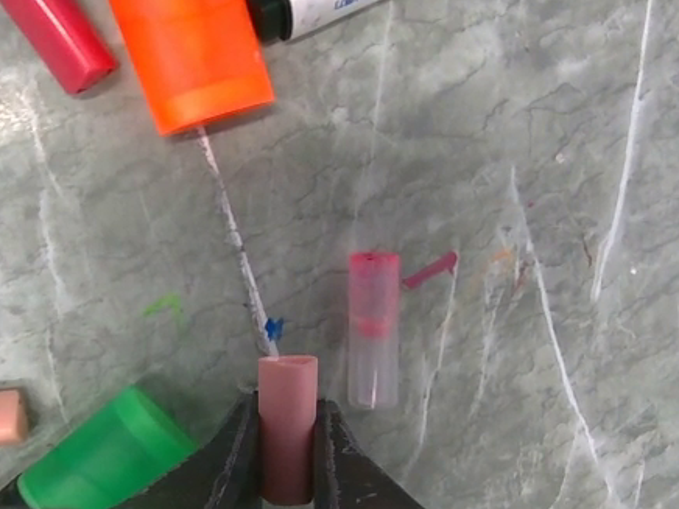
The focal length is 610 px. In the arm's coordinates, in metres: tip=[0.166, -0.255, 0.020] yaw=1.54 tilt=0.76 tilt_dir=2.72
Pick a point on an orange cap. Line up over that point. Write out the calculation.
Orange cap: at (181, 13)
Where the gripper would land: (283, 401)
Error right in the image ≈ -0.026 m
Error up in the image ≈ 0.085 m
Image right, in the arm's axes = (cos(yaw), sin(yaw)) = (cos(1.54), sin(1.54)) = (0.031, 1.000)
Image up, in the arm's axes = (-sin(yaw), cos(yaw)) = (-1.000, 0.031)
Move = error right * image right + error up * image up = -0.026 * (0.031, 1.000) + 0.085 * (-1.000, 0.031) = (-0.086, -0.023) m
New position = tip + move = (0.166, -0.255) + (-0.086, -0.023) = (0.080, -0.278) m
Distance to move = sqrt((-0.086)^2 + (-0.023)^2) = 0.089 m
Lined up already (within 0.02 m)? 0.089 >= 0.02, so no
